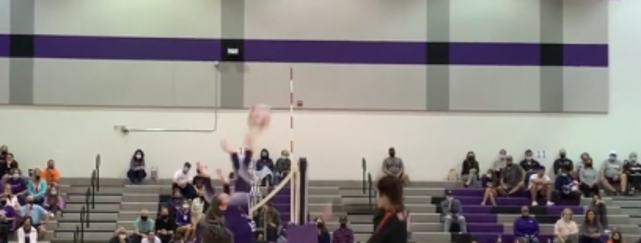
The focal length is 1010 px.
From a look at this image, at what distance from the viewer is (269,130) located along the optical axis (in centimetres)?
2694

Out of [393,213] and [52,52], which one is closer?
[393,213]

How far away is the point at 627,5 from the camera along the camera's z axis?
28170 millimetres

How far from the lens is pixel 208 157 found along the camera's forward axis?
1040 inches

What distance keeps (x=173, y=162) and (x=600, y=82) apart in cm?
1171

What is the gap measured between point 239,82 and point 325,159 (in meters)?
3.06

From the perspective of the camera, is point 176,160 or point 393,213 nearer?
point 393,213

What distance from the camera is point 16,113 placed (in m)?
26.1

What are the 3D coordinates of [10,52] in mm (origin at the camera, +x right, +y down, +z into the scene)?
(-8042, -1790, 26081)

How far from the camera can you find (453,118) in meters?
27.4

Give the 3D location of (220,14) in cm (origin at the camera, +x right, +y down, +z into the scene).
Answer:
(-263, -281, 2670)

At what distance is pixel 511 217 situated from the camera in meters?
24.8

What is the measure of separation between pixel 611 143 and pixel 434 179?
496 centimetres

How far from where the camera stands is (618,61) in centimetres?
2791

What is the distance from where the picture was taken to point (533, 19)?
27.6 m

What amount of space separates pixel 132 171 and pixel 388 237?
19.0 metres

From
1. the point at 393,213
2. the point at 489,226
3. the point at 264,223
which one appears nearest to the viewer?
the point at 393,213

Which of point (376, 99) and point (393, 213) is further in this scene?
point (376, 99)

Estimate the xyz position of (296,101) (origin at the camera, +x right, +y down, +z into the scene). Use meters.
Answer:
(-0.66, -0.54, 26.99)

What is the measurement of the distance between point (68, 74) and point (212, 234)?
72.1 feet

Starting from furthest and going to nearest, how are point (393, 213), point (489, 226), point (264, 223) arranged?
point (489, 226)
point (264, 223)
point (393, 213)

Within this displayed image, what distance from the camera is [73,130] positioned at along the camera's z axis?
1035 inches

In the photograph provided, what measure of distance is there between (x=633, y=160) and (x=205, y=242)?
23579 millimetres
